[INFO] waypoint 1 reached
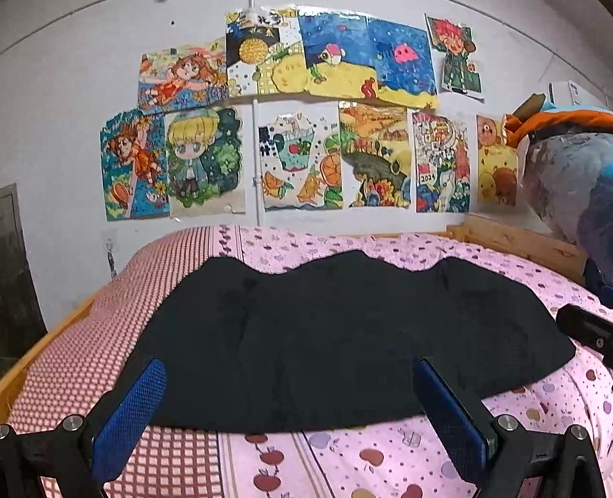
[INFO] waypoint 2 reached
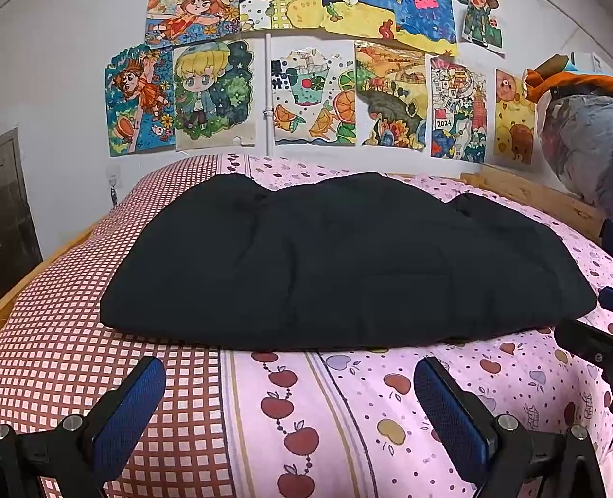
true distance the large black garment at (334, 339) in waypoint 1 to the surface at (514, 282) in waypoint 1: 32.1 cm.
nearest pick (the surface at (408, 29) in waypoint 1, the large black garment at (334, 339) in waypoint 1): The large black garment at (334, 339) in waypoint 1.
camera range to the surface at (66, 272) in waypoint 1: 90.2 cm.
